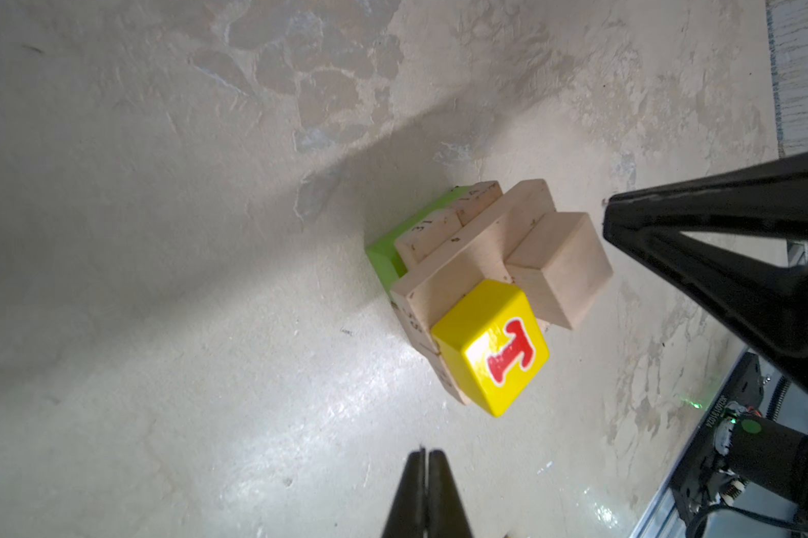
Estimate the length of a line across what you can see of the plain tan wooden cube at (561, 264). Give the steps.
True size ~ 3.4 cm
Edges: (527, 235), (597, 295)
Apparent size = sqrt((597 - 527)**2 + (295 - 235)**2) = 92 px
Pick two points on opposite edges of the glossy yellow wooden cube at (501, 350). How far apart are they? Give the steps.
True size ~ 3.4 cm
Edges: (456, 304), (530, 380)
Apparent size = sqrt((530 - 456)**2 + (380 - 304)**2) = 106 px
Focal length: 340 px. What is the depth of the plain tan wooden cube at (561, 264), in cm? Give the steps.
Depth = focal length * true size / apparent size = 340 * 3.4 / 92 = 12.6 cm
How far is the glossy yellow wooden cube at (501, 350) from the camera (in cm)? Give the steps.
Depth = focal length * true size / apparent size = 340 * 3.4 / 106 = 10.9 cm
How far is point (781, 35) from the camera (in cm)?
42.1
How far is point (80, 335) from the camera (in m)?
0.117
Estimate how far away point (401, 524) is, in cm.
6.5
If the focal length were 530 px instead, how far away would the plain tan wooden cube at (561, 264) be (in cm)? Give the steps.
Depth = focal length * true size / apparent size = 530 * 3.4 / 92 = 19.6 cm
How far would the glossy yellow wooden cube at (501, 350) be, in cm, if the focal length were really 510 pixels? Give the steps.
Depth = focal length * true size / apparent size = 510 * 3.4 / 106 = 16.4 cm
